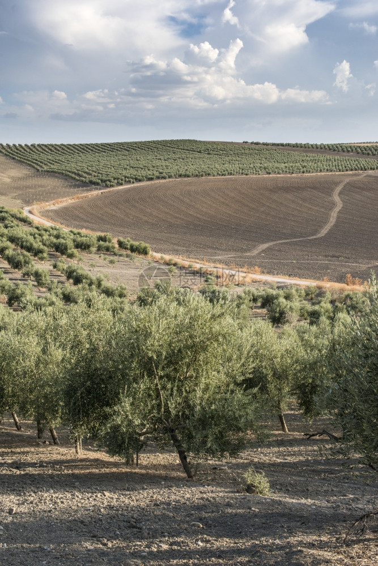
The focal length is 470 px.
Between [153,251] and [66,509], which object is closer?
[66,509]

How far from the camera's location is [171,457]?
18.8m

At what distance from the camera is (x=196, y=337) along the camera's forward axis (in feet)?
45.9

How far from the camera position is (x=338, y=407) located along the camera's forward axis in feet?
33.9

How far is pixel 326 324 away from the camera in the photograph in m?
34.3

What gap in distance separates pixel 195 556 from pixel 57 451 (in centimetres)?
920

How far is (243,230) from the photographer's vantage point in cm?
7894

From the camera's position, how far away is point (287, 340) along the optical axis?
24656mm

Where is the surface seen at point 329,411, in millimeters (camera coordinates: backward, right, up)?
(-10672, 3197, -2933)

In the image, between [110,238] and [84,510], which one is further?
[110,238]

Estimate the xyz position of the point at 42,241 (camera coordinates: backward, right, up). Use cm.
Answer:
(-6194, -1931, 543)

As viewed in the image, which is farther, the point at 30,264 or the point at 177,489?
the point at 30,264

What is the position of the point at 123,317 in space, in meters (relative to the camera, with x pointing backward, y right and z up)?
(-15.19, -2.11, -1.13)

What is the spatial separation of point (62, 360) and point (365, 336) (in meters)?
11.4

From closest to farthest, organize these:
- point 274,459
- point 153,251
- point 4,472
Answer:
point 4,472 → point 274,459 → point 153,251

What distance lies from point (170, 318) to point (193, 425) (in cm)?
320

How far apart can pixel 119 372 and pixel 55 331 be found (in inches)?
334

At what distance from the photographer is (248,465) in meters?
17.5

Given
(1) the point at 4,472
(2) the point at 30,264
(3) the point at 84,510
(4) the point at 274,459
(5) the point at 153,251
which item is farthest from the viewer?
(5) the point at 153,251

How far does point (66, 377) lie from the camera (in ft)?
48.6

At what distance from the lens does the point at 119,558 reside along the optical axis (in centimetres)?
966

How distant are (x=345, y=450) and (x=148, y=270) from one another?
48.1 m

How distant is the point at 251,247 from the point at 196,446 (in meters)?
57.8
